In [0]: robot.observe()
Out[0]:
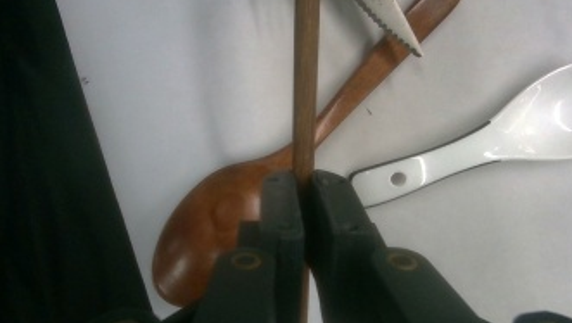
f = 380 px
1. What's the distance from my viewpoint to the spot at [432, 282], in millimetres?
62 millimetres
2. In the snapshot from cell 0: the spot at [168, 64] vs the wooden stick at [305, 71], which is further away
The spot at [168, 64]
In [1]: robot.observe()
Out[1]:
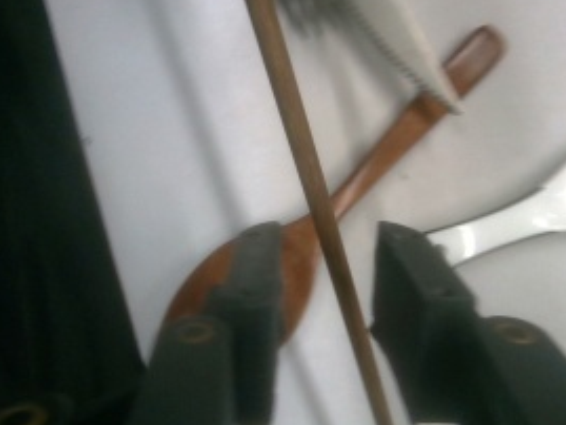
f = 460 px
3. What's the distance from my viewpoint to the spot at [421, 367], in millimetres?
76 millimetres
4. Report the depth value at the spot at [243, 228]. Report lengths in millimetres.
174 millimetres
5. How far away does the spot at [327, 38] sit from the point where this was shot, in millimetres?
184 millimetres
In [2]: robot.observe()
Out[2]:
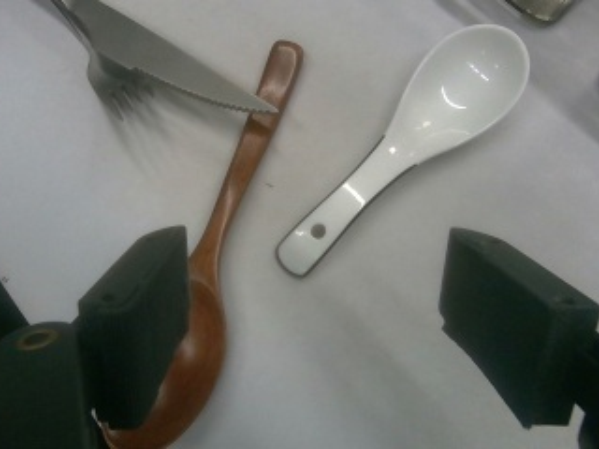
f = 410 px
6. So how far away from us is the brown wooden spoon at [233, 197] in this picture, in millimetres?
169 millimetres
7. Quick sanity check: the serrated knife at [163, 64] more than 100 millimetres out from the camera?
Yep
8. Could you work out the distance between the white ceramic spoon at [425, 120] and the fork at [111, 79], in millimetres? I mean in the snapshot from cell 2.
149 millimetres
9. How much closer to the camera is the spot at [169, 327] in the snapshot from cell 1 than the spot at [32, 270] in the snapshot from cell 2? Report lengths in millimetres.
97 millimetres
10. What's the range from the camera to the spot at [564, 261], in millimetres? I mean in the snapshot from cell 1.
189 millimetres
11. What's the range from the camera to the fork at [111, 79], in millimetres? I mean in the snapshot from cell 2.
190 millimetres
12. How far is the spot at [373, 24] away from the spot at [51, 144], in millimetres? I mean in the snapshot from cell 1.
140 millimetres
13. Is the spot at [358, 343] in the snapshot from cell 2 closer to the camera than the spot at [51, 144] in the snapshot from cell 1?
Yep
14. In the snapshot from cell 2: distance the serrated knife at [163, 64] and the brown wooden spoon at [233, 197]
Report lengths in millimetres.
69 millimetres
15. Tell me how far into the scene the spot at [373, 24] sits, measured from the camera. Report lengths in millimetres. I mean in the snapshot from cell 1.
171 millimetres
